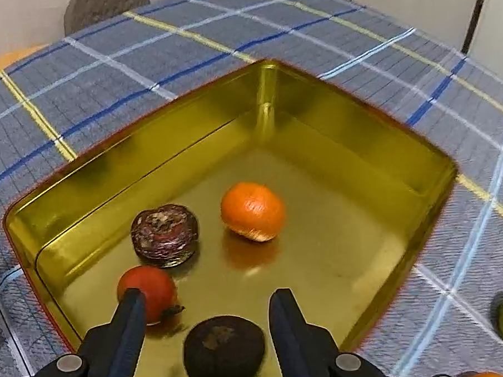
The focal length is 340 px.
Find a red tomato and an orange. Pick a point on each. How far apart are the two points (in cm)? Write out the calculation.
Red tomato: pixel (158, 287), depth: about 16.5 cm
Orange: pixel (253, 212), depth: about 18.8 cm
Difference across the image: about 6.2 cm
Depth difference = 18.8 - 16.5 = 2.3 cm
Straight-line distance = sqrt(difference across the image^2 + depth difference^2) = sqrt(6.2^2 + 2.3^2) = 6.6 cm
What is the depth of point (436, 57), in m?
0.378
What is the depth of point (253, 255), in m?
0.202
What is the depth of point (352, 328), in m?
0.169
